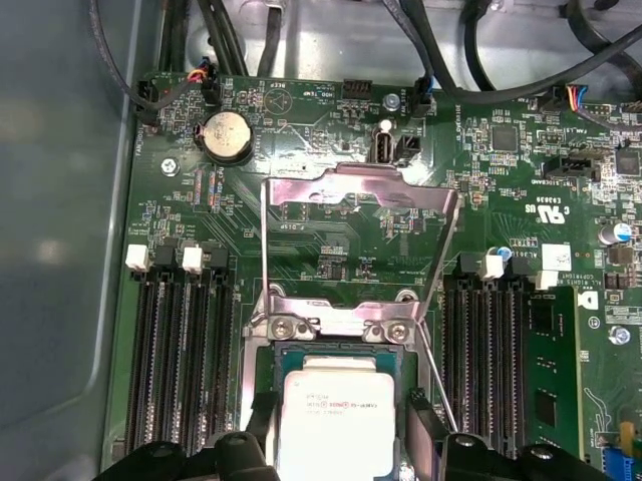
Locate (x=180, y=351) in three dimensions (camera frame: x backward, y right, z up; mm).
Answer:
(-157, -55, -42)

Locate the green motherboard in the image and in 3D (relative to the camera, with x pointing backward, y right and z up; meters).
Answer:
(331, 111), at (-0.176, 0.006, 0.059)

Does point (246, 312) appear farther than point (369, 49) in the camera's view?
No

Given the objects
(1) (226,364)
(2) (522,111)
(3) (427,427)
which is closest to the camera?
(3) (427,427)

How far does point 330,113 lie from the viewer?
0.576ft

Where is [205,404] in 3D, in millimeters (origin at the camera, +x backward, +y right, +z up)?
(-155, -45, -63)

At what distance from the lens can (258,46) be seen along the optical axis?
0.196 m

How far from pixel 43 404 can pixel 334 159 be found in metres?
0.136

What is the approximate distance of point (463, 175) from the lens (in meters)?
0.175

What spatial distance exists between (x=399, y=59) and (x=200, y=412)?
0.603ft

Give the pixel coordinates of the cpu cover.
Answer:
(361, 189)

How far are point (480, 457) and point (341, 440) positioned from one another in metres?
0.066

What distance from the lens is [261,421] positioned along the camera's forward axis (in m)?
0.123

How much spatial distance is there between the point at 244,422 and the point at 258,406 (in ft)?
0.085

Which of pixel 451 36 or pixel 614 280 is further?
pixel 451 36

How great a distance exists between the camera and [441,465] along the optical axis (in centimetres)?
9.9

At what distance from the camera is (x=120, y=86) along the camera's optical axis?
0.478ft

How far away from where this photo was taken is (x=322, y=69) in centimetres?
19.3

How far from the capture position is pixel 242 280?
16.4 cm
